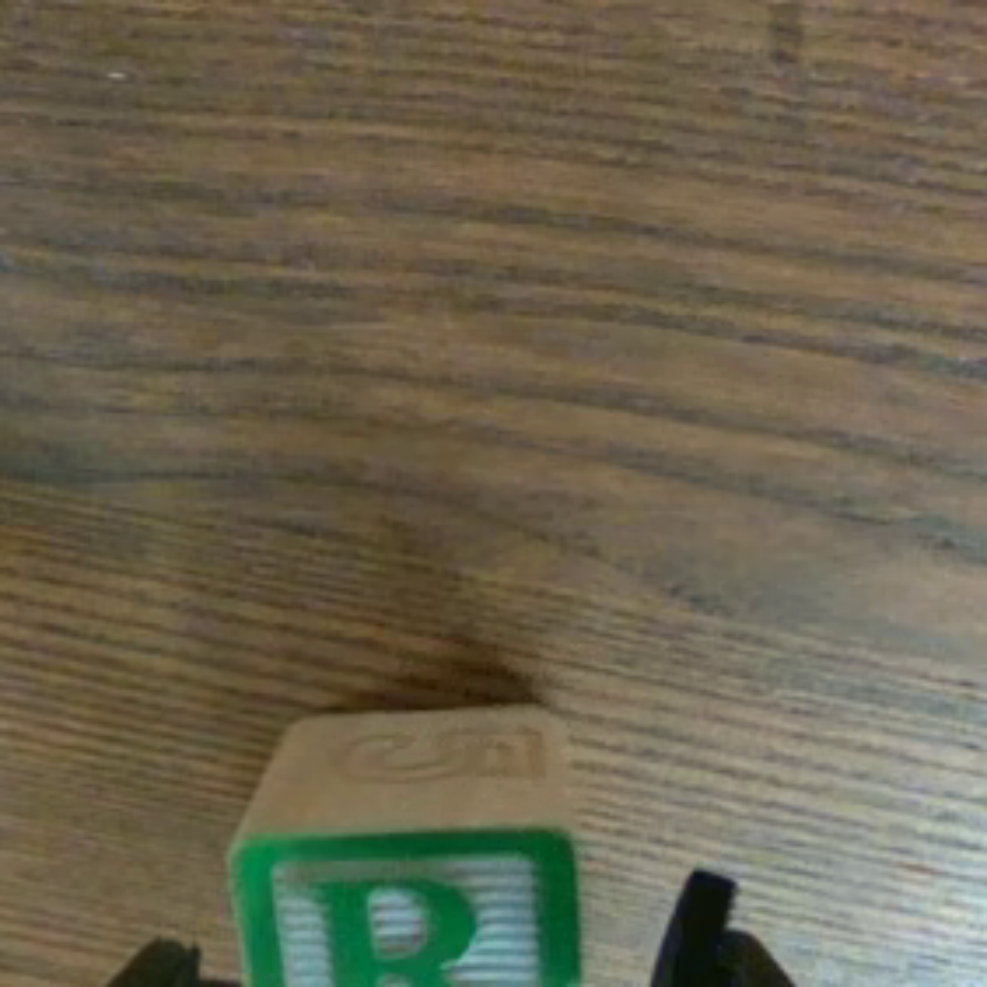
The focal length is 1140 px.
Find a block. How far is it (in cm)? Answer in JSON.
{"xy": [404, 869], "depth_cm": 9.4}
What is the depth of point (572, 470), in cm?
11.9
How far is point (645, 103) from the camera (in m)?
0.109
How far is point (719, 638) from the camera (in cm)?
12.2
